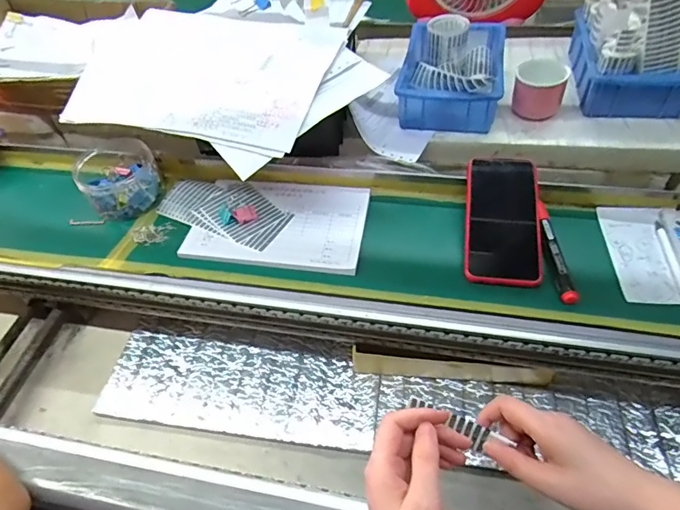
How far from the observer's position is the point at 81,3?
79.2cm

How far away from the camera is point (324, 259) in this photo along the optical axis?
20.13 inches

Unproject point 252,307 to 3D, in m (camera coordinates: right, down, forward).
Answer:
(-0.095, 0.057, 0.495)

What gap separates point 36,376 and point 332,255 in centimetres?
40.2

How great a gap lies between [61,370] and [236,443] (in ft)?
0.839

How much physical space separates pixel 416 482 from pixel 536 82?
509 mm

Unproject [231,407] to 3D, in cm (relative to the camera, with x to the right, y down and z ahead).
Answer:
(-12.4, 17.5, 51.9)

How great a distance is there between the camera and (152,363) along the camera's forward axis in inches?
21.90

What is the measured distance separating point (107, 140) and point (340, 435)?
578 millimetres

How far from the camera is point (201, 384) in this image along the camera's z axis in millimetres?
536

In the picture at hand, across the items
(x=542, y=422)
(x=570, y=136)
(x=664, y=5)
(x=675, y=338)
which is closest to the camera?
(x=542, y=422)

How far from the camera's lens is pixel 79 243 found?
610 mm

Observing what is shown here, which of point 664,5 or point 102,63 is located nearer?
point 664,5

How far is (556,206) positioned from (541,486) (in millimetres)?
330

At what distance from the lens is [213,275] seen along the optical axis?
505 millimetres

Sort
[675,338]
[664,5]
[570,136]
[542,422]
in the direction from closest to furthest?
[542,422]
[675,338]
[664,5]
[570,136]

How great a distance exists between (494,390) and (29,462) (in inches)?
18.22

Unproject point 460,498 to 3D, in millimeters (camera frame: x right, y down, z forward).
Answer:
(121, 246, 459)

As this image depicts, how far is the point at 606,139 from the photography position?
0.574 meters

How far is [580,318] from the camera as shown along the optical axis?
45.3 cm

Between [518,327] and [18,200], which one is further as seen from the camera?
[18,200]

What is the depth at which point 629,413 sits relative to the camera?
0.496 metres

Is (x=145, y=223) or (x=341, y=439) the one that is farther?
(x=145, y=223)
